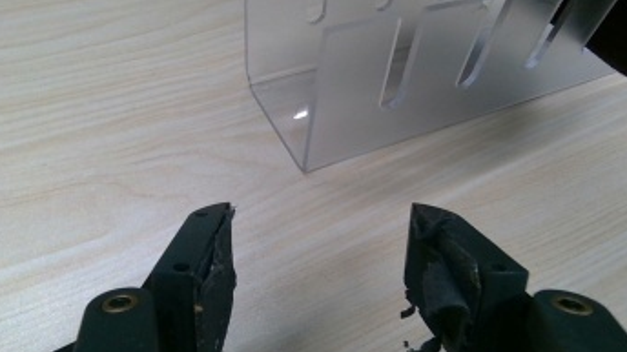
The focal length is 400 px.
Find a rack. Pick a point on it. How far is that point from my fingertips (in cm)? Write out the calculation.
Where the fingertips would meet: at (321, 241), depth ≈ 11.4 cm
Rack: at (412, 70), depth ≈ 15.0 cm
Forward = object depth - fingertip depth = 15.0 - 11.4 = 3.6 cm
Right of the fingertips ≈ 3.8 cm
Down from the fingertips ≈ -6.3 cm
Total distance = √(forward² + right² + down²) = √(3.6² + 3.8² + (-6.3)²) = 8.2 cm
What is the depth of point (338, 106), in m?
0.147
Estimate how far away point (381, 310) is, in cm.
14.2
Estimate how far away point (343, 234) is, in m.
0.159
